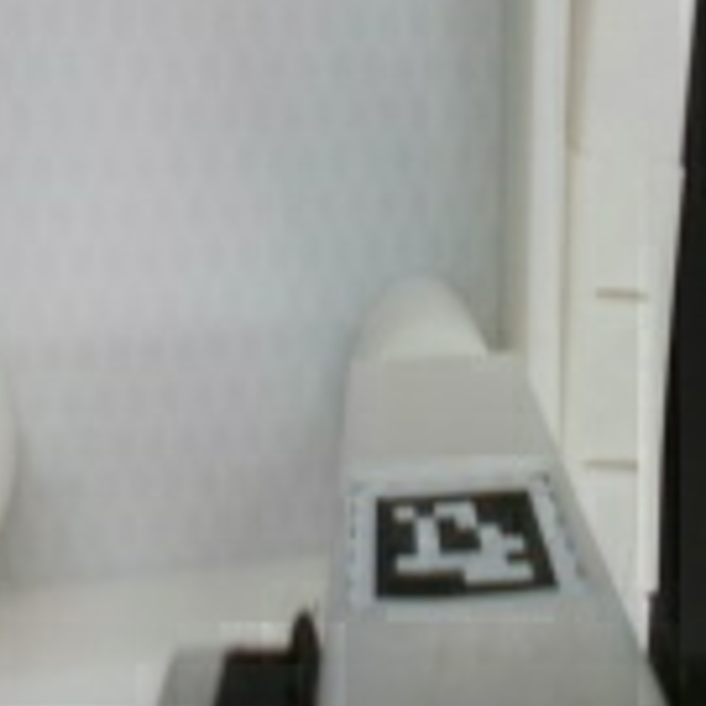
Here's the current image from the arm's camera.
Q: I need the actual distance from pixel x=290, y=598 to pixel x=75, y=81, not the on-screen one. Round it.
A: 3 inches.
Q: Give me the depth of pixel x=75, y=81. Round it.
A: 7 inches.
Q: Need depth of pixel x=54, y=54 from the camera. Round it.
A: 7 inches.
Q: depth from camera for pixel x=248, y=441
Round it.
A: 7 inches.
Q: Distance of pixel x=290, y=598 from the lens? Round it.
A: 7 inches.
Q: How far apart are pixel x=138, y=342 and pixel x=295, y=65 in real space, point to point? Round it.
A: 2 inches.
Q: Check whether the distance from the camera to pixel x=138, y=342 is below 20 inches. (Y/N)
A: Y.
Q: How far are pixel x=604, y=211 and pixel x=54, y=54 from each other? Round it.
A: 4 inches.
